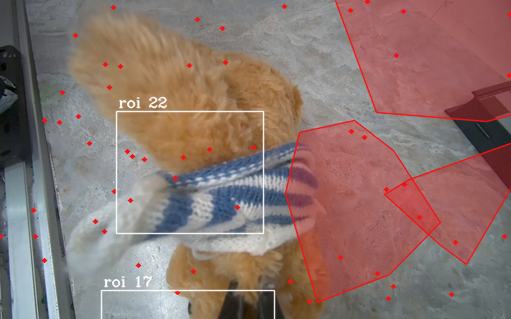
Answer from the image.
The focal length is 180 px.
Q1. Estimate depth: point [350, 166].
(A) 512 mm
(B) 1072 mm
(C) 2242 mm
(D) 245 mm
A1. D

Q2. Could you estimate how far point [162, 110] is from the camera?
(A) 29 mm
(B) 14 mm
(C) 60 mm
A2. C

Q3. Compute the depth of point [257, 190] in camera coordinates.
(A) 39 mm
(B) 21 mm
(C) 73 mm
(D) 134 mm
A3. C

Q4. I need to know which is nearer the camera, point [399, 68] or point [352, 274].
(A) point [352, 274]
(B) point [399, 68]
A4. A

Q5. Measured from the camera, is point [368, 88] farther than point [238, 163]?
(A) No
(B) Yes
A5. B

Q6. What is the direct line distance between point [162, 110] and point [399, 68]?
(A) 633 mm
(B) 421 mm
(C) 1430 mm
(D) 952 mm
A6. B

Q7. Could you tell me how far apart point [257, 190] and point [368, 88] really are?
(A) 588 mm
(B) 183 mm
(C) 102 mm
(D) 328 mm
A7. D

